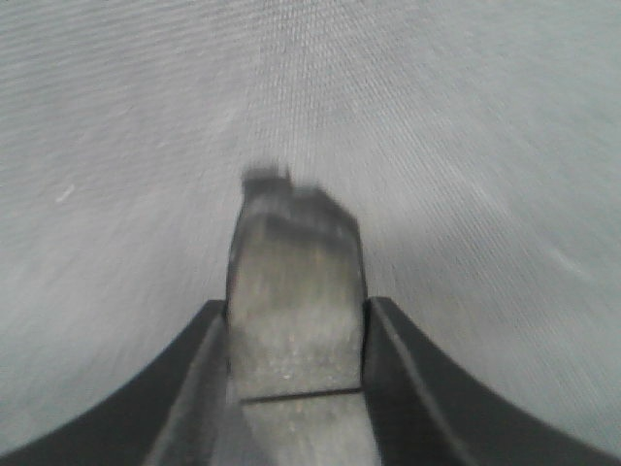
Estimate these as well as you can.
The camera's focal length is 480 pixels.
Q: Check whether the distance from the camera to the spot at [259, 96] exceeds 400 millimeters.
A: No.
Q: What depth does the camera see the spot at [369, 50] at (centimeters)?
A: Approximately 16.3 centimeters.
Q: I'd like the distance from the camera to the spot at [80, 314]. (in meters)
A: Maybe 0.163 meters.
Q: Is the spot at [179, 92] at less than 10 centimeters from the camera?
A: No.
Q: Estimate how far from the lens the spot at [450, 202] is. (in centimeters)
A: Approximately 16.6 centimeters.
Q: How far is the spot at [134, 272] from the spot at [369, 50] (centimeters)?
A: Around 11.0 centimeters.
